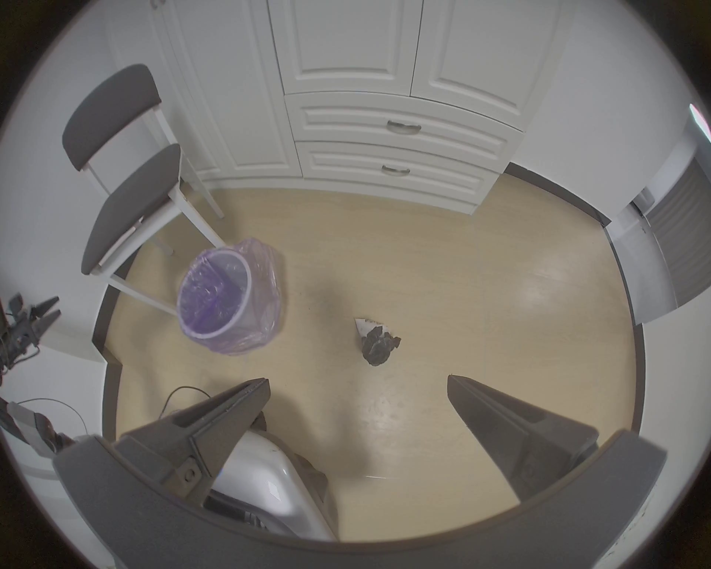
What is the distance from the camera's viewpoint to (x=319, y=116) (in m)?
0.510

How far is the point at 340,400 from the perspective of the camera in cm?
51.9

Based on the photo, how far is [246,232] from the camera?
0.758m

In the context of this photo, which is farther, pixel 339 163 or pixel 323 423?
pixel 339 163

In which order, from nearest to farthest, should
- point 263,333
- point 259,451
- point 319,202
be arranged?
point 259,451 → point 263,333 → point 319,202

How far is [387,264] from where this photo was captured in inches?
27.36

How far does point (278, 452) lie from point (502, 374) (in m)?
0.716

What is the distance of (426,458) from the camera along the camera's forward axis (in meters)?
0.445

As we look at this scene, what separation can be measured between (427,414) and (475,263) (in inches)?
22.99

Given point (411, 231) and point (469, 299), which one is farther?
point (411, 231)

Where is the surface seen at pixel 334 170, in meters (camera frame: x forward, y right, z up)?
(0.727, -0.088, 0.478)

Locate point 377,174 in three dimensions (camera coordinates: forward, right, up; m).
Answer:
(0.713, 0.088, 0.447)

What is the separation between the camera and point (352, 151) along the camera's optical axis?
2.070 ft

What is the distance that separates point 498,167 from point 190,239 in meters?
1.366

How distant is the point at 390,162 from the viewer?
648 millimetres

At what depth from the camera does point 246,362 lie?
554mm

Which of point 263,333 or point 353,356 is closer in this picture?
point 263,333

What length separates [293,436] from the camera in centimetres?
47.0

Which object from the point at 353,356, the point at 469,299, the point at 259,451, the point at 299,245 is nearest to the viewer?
the point at 259,451

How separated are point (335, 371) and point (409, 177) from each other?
0.755 meters

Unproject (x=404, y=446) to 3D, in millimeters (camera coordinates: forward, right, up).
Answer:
(463, 148, -484)

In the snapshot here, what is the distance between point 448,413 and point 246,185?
4.337ft

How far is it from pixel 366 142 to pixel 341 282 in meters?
0.507
